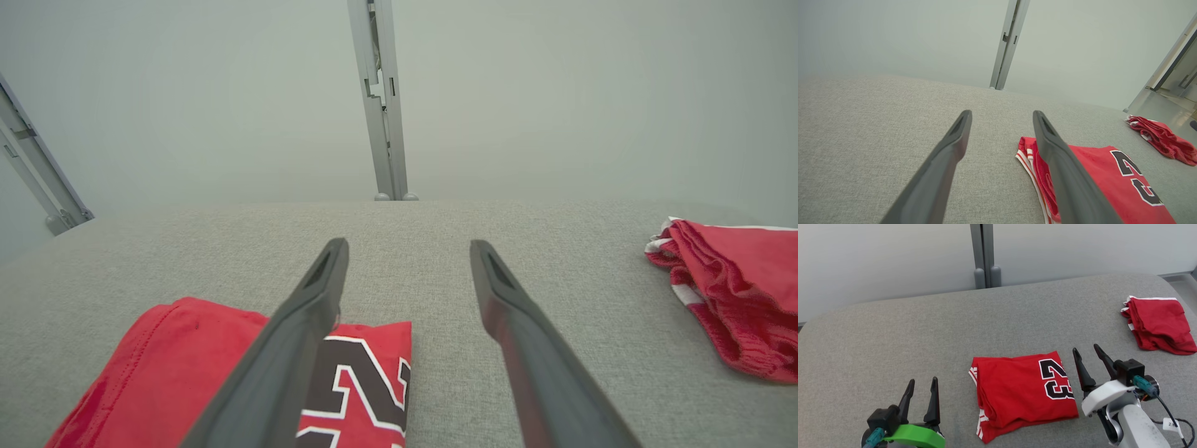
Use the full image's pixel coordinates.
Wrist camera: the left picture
(1) Find which of the grey post at pixel (381, 106) and the spot at (268, 199) lies farther from the camera.
Solution: the spot at (268, 199)
(2) What's the range from the camera to the folded red garment at pixel (156, 361)?
Solution: 7.8 in
(3) depth of the spot at (106, 162)
Solution: 33.1 in
